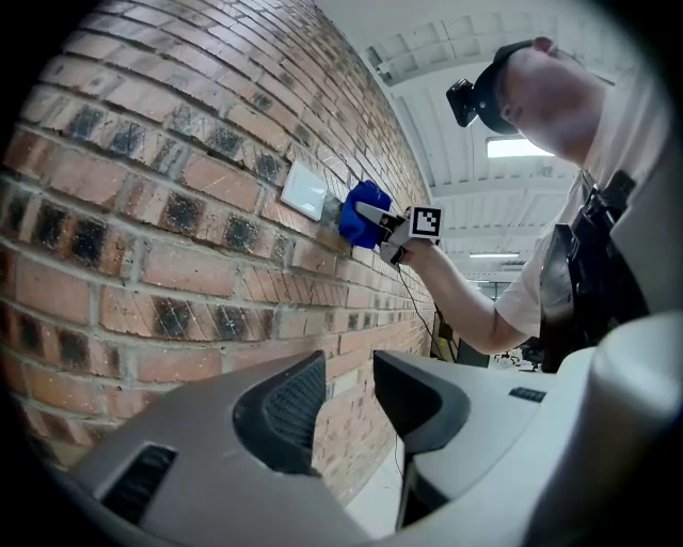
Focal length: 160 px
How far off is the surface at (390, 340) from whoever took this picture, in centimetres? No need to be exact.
66 cm.

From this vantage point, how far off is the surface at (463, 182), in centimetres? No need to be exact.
170 cm.

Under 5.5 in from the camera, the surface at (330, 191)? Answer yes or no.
No.

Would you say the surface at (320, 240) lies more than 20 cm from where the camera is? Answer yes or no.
Yes.

